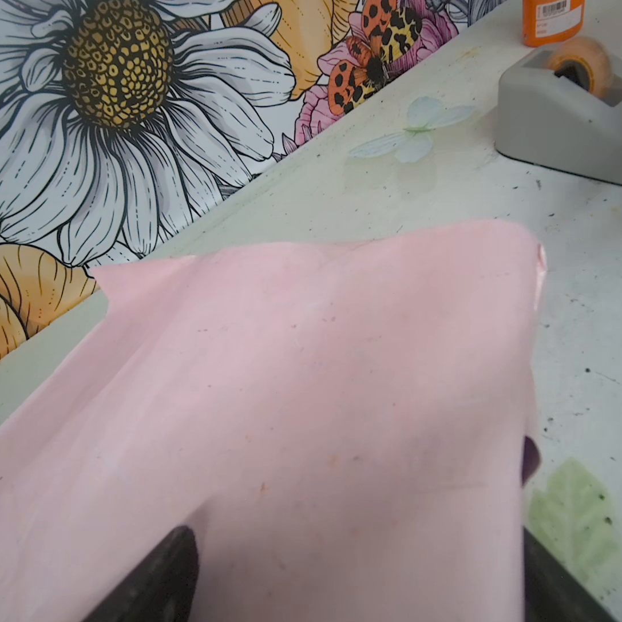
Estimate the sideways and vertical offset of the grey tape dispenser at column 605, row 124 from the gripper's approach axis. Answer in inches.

right by 6 in, up by 3 in

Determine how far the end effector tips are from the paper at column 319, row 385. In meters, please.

0.04 m

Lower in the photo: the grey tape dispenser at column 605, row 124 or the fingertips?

the fingertips

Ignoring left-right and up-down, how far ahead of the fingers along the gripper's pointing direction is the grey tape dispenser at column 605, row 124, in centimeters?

19 cm

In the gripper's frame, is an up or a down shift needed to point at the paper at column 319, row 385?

up

